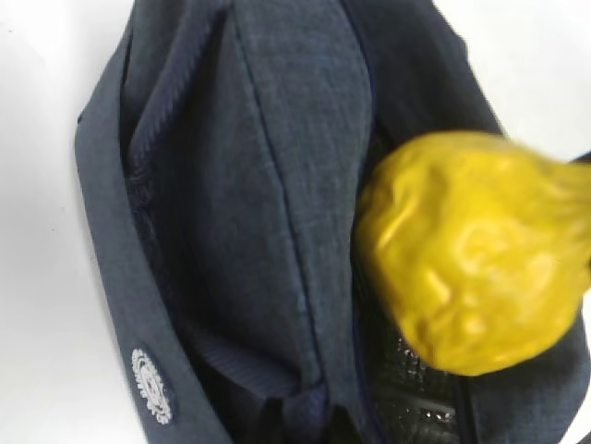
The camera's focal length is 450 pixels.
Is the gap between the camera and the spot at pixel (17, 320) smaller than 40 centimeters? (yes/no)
yes
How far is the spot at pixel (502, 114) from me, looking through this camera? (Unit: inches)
Its depth is about 15.4 inches.
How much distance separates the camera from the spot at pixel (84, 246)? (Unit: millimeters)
285 millimeters or so.
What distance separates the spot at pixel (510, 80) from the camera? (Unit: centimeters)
I'd estimate 40.1 centimeters.
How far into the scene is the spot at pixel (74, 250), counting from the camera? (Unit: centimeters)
It's roughly 28.4 centimeters from the lens.
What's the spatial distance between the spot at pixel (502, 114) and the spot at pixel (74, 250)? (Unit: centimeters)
Around 34.9 centimeters.
